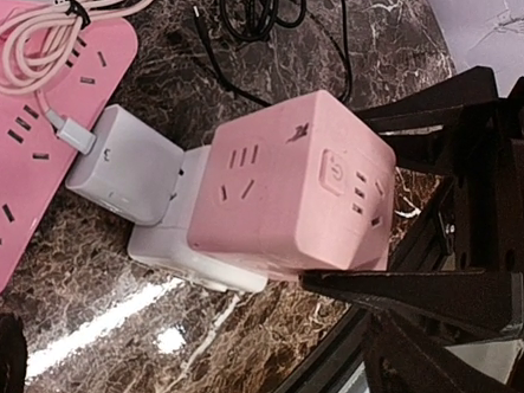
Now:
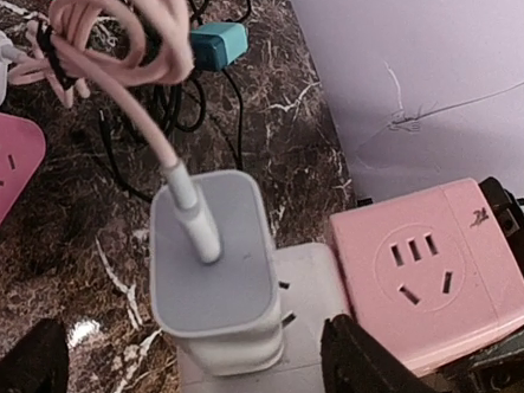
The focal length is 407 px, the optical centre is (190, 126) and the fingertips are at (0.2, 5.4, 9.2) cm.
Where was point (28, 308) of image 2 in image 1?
[132, 219]
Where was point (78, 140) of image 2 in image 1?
[174, 41]
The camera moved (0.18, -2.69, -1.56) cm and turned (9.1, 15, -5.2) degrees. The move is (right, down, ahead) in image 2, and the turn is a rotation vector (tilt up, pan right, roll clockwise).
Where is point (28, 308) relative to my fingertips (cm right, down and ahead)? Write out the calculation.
In image 1: (132, 219)
Lens distortion: too large to triangulate
Depth by eye ≈ 20.4 cm
Right of the camera ≈ -9.2 cm
Down from the camera ≈ 10.4 cm
Offset = (right, down, depth) - fingertips = (-9.2, 10.4, 20.4) - (0.2, 5.4, 9.2) = (-9.4, 5.0, 11.2) cm
Would the fingertips close on that exact spot? no
